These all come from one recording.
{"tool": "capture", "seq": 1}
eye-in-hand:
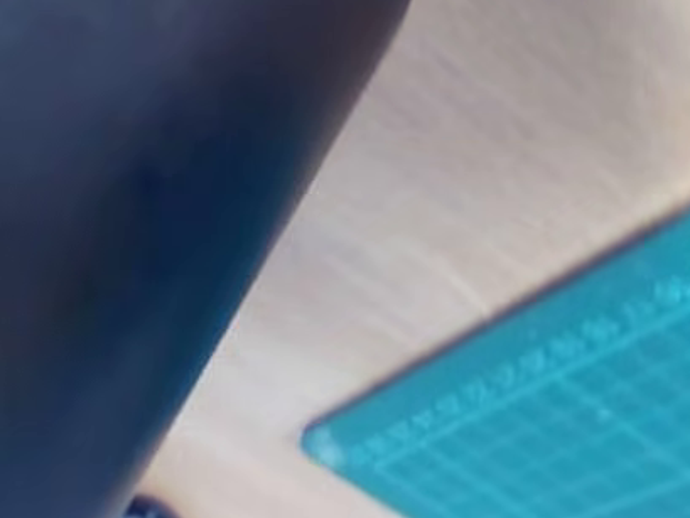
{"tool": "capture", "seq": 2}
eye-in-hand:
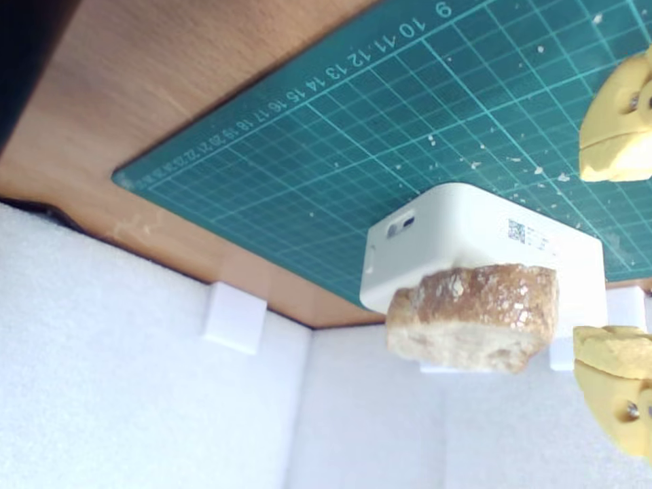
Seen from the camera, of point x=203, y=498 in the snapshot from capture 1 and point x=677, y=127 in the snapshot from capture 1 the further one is point x=203, y=498 in the snapshot from capture 1.
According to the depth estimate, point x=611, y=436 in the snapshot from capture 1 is 391 mm from the camera.
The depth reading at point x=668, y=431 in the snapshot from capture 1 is 377 mm.
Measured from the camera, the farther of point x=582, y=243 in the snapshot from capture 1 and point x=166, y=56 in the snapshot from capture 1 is point x=582, y=243 in the snapshot from capture 1.
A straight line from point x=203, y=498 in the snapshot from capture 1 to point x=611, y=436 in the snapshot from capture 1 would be 207 mm long.
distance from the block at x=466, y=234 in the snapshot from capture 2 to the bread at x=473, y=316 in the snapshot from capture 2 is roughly 59 mm
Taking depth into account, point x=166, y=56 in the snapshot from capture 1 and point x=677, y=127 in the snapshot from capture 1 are 165 mm apart.
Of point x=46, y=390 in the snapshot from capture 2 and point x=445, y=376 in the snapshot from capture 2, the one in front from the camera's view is point x=46, y=390 in the snapshot from capture 2.
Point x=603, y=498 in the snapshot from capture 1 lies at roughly 416 mm from the camera.
